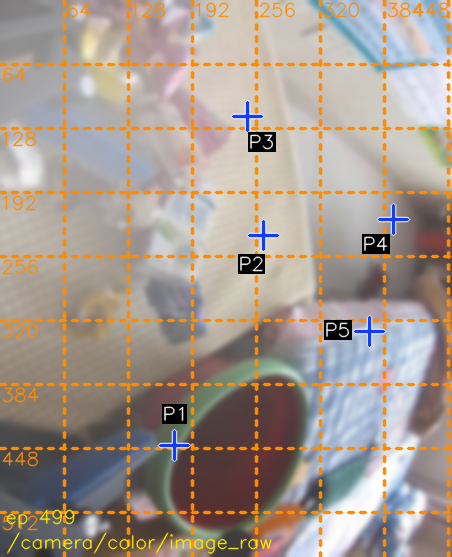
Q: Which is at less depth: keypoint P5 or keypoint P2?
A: Keypoint P2
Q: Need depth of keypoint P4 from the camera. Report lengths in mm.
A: Roughly 1721 mm
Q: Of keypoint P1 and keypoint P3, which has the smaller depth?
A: Keypoint P1
